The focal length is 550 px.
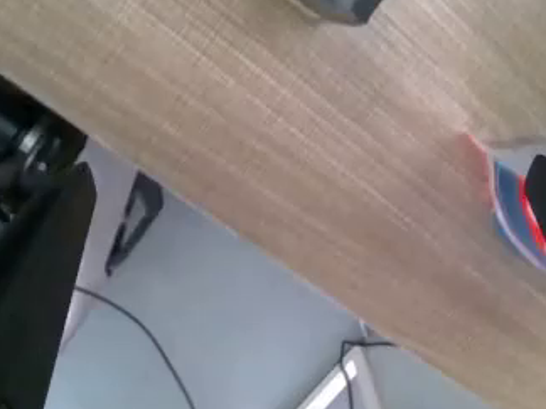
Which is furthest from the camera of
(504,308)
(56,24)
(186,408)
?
(186,408)

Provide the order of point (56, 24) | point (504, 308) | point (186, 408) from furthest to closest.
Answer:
point (186, 408), point (504, 308), point (56, 24)

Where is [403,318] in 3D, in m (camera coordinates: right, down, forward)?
(0.077, 0.067, 0.326)

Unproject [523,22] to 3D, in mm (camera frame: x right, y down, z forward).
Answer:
(125, -91, 277)

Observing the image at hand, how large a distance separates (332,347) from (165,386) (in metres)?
0.384

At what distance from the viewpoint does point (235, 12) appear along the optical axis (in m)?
0.268

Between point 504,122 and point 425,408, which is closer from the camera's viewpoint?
point 504,122

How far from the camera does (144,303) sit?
117.8cm

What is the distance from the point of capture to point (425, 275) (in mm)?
316

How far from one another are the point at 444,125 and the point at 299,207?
8.8 cm

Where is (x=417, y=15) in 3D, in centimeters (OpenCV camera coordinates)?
(7.1, -9.3, 27.4)

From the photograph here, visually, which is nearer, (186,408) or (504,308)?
(504,308)

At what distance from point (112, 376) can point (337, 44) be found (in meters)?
1.111

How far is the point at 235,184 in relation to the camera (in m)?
0.293

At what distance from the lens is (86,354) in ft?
3.855

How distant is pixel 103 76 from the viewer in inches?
10.68

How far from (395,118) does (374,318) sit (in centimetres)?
11.7

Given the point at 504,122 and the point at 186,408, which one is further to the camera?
the point at 186,408

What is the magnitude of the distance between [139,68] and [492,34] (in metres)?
0.177

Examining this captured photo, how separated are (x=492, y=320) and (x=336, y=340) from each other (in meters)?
0.932

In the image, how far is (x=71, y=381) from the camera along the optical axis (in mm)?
1182

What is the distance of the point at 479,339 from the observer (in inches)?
13.17

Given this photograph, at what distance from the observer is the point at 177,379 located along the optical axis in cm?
123.0
